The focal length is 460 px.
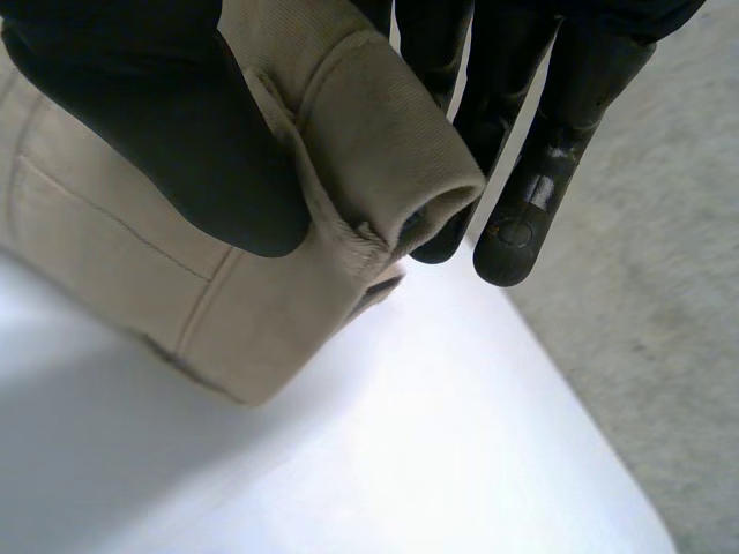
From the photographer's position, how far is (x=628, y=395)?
2.011 feet

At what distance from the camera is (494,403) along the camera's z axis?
0.455 metres

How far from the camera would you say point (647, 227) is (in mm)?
579

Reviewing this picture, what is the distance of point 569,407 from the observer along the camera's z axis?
0.598m

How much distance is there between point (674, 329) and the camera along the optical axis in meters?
0.578

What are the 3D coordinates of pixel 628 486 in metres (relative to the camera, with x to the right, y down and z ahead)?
(0.347, 0.282, 0.594)

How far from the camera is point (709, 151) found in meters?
0.538

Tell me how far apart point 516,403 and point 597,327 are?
214mm

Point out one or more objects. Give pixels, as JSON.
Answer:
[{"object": "shorts", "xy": [370, 128]}]

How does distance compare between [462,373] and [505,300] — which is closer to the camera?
[462,373]

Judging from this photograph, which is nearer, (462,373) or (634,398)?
(462,373)

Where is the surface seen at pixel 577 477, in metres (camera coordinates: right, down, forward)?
(0.233, 0.224, 0.495)

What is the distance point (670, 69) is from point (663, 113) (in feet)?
0.168

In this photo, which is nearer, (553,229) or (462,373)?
(462,373)

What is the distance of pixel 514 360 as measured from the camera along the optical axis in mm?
552

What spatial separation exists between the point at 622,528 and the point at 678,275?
0.310 metres

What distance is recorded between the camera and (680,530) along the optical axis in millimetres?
604

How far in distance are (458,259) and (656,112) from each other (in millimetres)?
302
